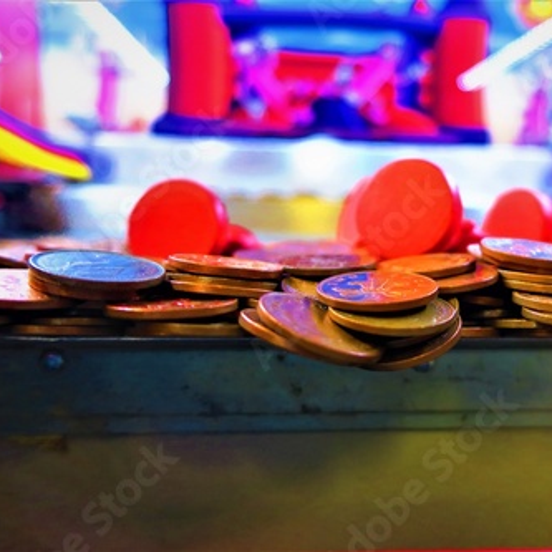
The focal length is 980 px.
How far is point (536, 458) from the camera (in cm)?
19.1
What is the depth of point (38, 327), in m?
0.177
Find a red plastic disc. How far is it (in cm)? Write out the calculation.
Location: (178, 221)
Edge pixels: (128, 227), (226, 214)
Size in the image = sqrt((226 - 128)**2 + (227 - 214)**2) = 99 px
Physical size ~ 2.5 cm
Depth = focal length * physical size / size in the image = 980 * 2.5 / 99 = 24.7 cm
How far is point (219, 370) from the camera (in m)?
0.181
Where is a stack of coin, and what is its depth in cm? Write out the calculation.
Location: (360, 320)
Edge pixels: (241, 319), (460, 320)
Size in the image = sqrt((460 - 241)**2 + (320 - 319)**2) = 219 px
Physical size ~ 3.8 cm
Depth = focal length * physical size / size in the image = 980 * 3.8 / 219 = 17.0 cm
